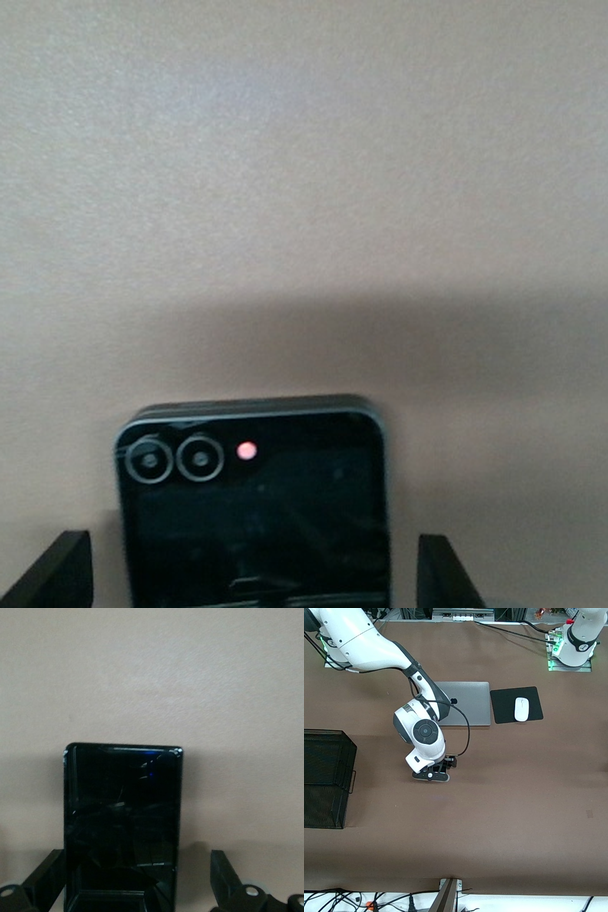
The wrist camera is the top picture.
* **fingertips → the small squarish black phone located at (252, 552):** 2.1 centimetres
